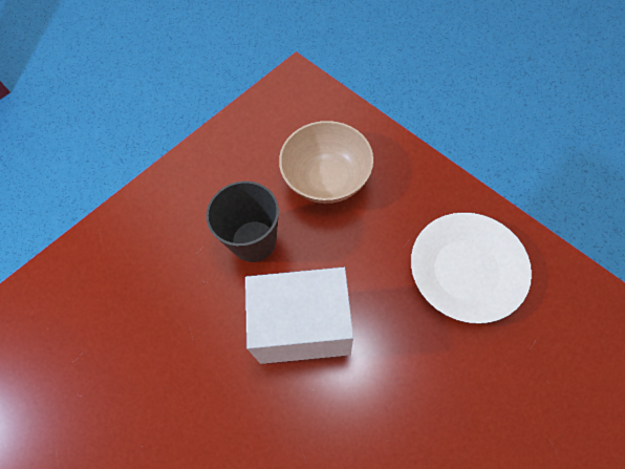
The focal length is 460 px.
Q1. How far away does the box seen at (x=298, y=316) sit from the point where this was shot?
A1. 499 millimetres.

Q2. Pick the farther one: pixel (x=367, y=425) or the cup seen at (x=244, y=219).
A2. The cup seen at (x=244, y=219).

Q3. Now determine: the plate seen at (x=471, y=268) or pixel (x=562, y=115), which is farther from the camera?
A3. Pixel (x=562, y=115).

